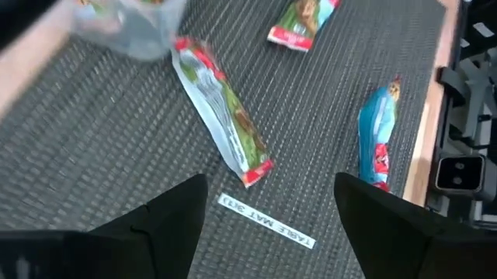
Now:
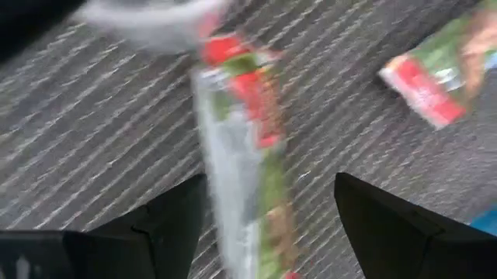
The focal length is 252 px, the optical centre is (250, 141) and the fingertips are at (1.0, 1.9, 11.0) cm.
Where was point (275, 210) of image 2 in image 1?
[238, 110]
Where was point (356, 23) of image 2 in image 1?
[244, 22]
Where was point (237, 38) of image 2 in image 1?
[189, 37]
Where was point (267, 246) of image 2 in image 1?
[243, 133]
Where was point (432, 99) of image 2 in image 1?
[295, 41]
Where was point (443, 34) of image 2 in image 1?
[287, 12]
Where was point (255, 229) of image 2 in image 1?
[232, 125]
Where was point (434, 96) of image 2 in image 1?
[296, 39]
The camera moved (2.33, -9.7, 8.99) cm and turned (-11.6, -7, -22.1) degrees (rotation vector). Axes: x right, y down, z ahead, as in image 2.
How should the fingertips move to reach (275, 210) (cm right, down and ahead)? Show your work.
Same point in image 1: (238, 110)
Lens distortion: small
Corrected for the turn = (238, 110) rotated by (11.6, 7, 22.1) degrees = (292, 61)
Disparity in y = 61 - 210 = -149 px
Pixels from centre = 61 - 141 = -80 px
Depth = (focal length × move down - pixels from centre × move ahead) / disparity = (252 × (-9.7) - (-80) × 8.99) / (-149) = (-2444.4 - (-719.2)) / (-149) = -1725.2 / (-149) = 11.6 cm
Right of the camera = (x - centre x) × depth / focal length = (275 - 250) × 11.6 / 252 = 1.2 cm
Down from the camera = (y - centre y) × depth / focal length = (210 - 141) × 11.6 / 252 = 3.2 cm
From the fingertips = (right, down, depth) - fingertips = (1.2, 3.2, 11.6) - (1.0, 1.9, 11.0) = (0.2, 1.3, 0.6) cm
Between the fingers? maybe
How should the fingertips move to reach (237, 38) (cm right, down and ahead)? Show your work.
Same point in image 1: (189, 37)
Lens distortion: small
Corrected for the turn = (189, 37) rotated by (11.6, 7, 22.1) degrees = (273, -38)
Disparity in y = -38 - 38 = -76 px
Pixels from centre = -38 - 141 = -179 px
Depth = (focal length × move down - pixels from centre × move ahead) / disparity = (252 × (-9.7) - (-179) × 8.99) / (-76) = (-2444.4 - (-1609.21)) / (-76) = -835.19 / (-76) = 11.0 cm
Right of the camera = (x - centre x) × depth / focal length = (237 - 250) × 11.0 / 252 = -0.6 cm
Down from the camera = (y - centre y) × depth / focal length = (38 - 141) × 11.0 / 252 = -4.5 cm
From the fingertips = (right, down, depth) - fingertips = (-0.6, -4.5, 11.0) - (1.0, 1.9, 11.0) = (-1.6, -6.4, 0.0) cm
Between the fingers? no
